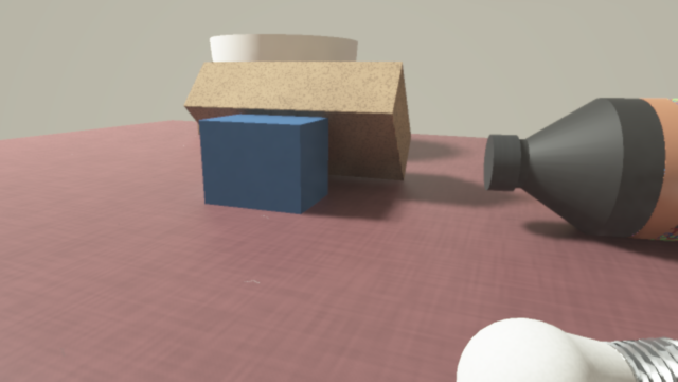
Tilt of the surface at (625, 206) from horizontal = 71°
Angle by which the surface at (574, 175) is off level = 90°
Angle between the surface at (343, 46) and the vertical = 4°
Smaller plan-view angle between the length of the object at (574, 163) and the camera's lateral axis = 11°
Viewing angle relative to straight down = 75°
